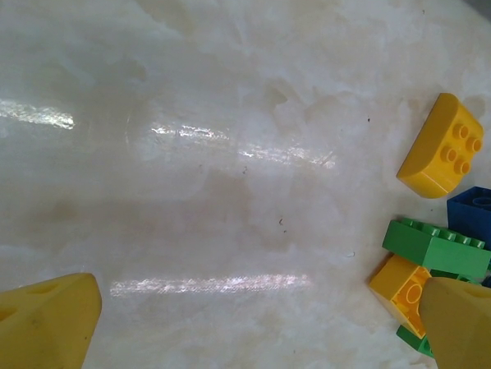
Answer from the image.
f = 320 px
**Question:** Between the blue brick at pixel (486,214) and the yellow brick at pixel (449,139), which sits farther from the robot's fingertips?
**Answer:** The blue brick.

**Question:** Which side of the green brick at pixel (438,249) are the jaws on in the picture, left or right?
**Answer:** Left.

**Question:** In screen terms, is the green brick at pixel (438,249) up or down from the yellow brick at pixel (449,139)?
**Answer:** Down.

**Question:** Along the gripper's pointing axis, does a displacement of 6.2cm leave the fingertips short of the plane level with the green brick at pixel (438,249)?
**Answer:** Yes.

